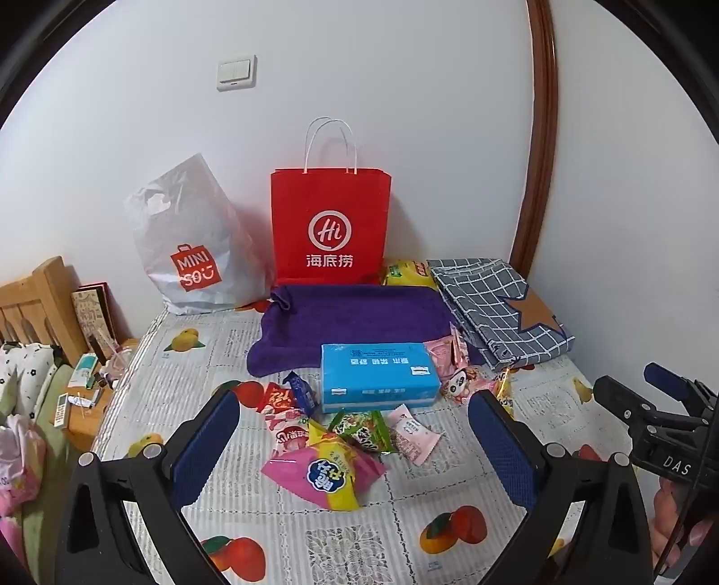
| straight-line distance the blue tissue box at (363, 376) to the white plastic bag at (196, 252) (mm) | 378 |
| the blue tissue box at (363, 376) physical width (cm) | 9.2 |
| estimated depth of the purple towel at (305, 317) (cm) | 53.6 |
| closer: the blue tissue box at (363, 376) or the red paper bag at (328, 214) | blue tissue box |
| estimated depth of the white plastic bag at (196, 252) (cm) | 44.9 |
